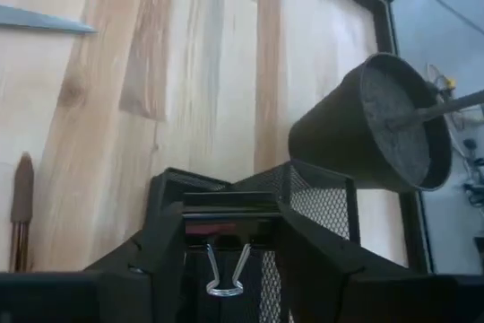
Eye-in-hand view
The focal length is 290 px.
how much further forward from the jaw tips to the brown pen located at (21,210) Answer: Roughly 6.5 centimeters ahead of the tips.
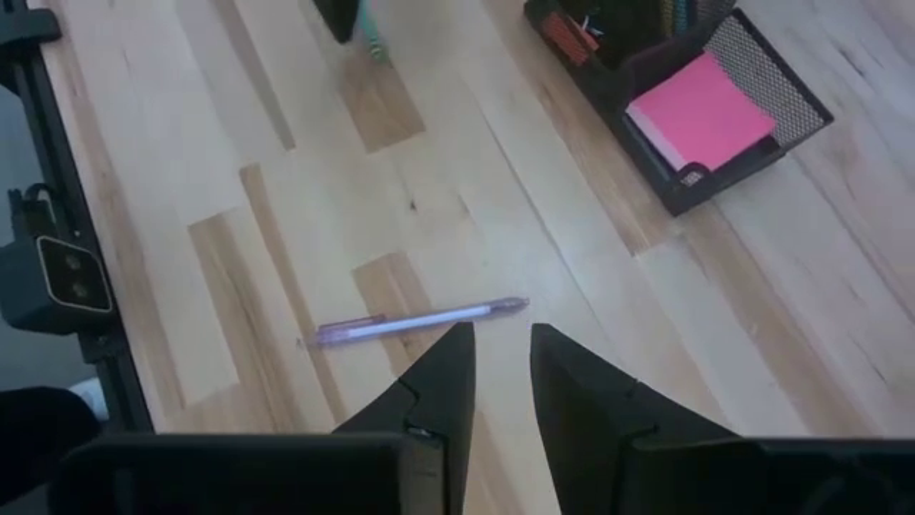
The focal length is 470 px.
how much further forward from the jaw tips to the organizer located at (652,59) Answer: Roughly 24.9 centimeters ahead of the tips.
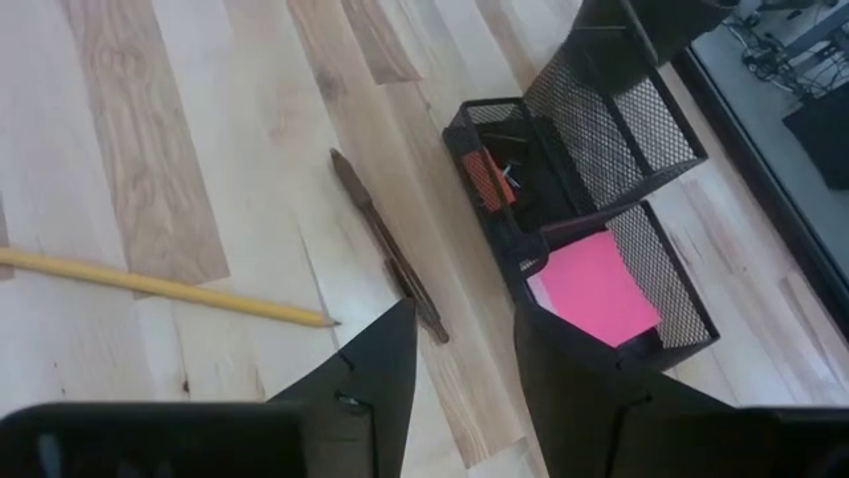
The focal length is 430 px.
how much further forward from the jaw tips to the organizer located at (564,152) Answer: Roughly 20.6 centimeters ahead of the tips.
